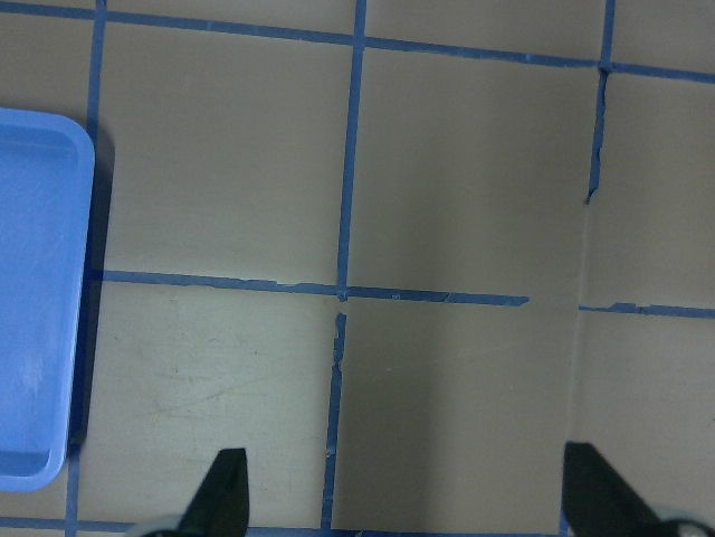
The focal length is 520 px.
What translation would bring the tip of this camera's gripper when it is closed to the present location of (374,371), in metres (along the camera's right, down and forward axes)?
(0.001, 0.041, 0.344)

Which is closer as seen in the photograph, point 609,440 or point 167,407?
point 167,407

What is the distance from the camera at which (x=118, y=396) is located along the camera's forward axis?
0.487 meters

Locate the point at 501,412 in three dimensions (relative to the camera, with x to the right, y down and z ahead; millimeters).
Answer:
(139, 141, 515)

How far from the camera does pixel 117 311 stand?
1.589 ft

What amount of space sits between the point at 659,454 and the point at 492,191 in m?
0.321

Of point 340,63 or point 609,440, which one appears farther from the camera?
point 609,440

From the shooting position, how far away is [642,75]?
51.5 cm

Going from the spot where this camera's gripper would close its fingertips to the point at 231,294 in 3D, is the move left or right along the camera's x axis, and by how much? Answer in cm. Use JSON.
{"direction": "left", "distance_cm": 13.5}

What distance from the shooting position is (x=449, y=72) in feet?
1.640

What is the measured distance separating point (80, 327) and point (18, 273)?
0.075 meters

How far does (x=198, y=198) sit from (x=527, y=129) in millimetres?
325

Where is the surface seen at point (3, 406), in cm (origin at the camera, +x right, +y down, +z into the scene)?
(-33.1, 12.6, 47.8)

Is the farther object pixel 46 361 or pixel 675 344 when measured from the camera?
pixel 675 344

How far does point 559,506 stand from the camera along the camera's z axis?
1.716 feet

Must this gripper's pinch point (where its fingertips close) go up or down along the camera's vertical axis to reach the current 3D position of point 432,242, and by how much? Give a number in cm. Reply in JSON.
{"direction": "up", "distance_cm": 8.5}

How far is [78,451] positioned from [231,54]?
399mm

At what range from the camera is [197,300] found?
1.606 feet

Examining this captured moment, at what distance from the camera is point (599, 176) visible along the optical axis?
0.515 m

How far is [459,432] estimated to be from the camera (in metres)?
0.512

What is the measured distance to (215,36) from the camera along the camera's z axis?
48.3cm

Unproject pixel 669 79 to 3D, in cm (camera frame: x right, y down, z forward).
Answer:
(31.0, -19.1, 51.8)

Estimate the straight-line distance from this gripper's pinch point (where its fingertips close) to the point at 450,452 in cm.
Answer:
38.0

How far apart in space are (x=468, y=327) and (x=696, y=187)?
0.895 ft

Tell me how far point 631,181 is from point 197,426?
1.604 ft
